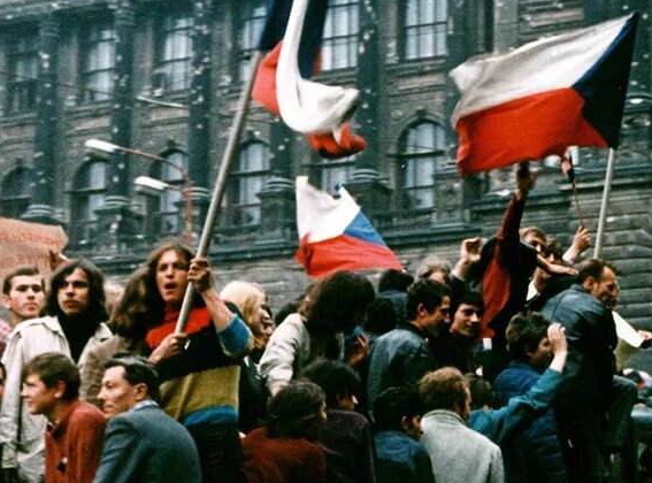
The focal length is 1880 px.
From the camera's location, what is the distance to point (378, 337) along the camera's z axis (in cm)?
1103

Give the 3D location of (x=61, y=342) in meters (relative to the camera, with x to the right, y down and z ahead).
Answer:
(-1.39, 0.53, 10.02)

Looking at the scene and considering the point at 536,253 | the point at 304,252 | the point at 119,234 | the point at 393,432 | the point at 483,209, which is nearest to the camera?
the point at 393,432

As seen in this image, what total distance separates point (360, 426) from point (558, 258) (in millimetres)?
3787

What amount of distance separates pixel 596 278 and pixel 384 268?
2840mm

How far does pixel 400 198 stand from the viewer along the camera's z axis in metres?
50.9

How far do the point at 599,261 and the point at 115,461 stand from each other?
4.38m

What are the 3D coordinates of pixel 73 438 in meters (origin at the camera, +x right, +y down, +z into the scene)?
(-1.15, 0.90, 8.70)

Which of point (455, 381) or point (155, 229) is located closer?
point (455, 381)

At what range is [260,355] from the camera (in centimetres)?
1177

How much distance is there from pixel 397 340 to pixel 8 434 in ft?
7.68

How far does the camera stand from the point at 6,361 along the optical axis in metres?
9.94

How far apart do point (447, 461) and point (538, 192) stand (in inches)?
1359

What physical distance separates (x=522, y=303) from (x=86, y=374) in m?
3.30

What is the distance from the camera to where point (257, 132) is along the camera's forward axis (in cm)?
5499

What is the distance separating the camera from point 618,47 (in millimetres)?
12654

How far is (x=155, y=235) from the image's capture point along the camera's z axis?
5350 centimetres

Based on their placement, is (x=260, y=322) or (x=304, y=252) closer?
(x=260, y=322)

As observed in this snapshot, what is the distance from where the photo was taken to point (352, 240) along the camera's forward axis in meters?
15.0

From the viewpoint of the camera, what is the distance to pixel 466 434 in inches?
395

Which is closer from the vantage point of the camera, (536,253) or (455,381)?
(455,381)

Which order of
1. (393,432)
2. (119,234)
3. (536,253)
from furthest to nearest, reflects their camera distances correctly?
(119,234)
(536,253)
(393,432)

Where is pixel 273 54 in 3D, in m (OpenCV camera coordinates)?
(-0.28, -0.98, 9.91)
